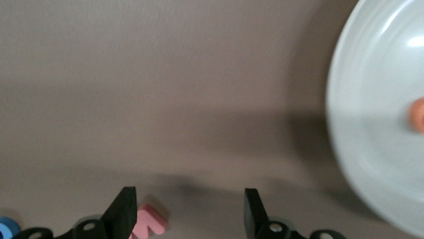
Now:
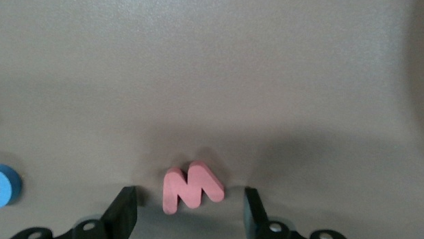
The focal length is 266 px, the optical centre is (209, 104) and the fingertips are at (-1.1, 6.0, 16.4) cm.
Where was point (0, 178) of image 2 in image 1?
[3, 229]
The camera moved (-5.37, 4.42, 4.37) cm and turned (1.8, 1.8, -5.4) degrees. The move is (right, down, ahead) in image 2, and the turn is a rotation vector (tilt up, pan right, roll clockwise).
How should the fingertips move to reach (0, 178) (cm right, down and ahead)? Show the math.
Match in image 1: (3, 229)
Lens distortion: small
Corrected for the turn = (3, 229) rotated by (-1.8, -1.8, 5.4) degrees = (-26, 221)
Shift in y = 221 - 178 = 43 px
Pixels from centre = 221 - 104 = 117 px
Depth = (focal length * move down - pixels from centre * move ahead) / shift = (266 * 4.42 - 117 * 4.37) / 43 = (1175.72 - 511.29) / 43 = 664.43 / 43 = 15.5 cm
Right of the camera ≈ -12.3 cm
Down from the camera ≈ 4.4 cm
Offset = (right, down, depth) - fingertips = (-12.3, 4.4, 15.5) - (-1.1, 6.0, 16.4) = (-11.2, -1.6, -0.9) cm
Between the fingers? no
